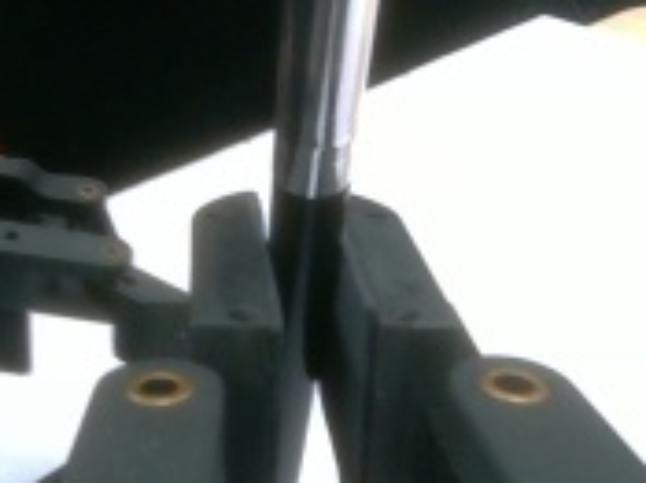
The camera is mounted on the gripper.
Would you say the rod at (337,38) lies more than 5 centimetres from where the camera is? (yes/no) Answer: Yes
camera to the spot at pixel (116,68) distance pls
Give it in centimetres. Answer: Somewhere near 88.6 centimetres.
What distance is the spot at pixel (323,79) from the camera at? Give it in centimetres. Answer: Roughly 8.1 centimetres from the viewpoint.
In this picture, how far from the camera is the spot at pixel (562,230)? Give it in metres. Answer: About 0.394 metres from the camera.
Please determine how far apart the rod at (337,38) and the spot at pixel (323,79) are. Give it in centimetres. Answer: ~0.5 centimetres
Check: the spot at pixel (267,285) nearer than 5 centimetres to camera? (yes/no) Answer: No
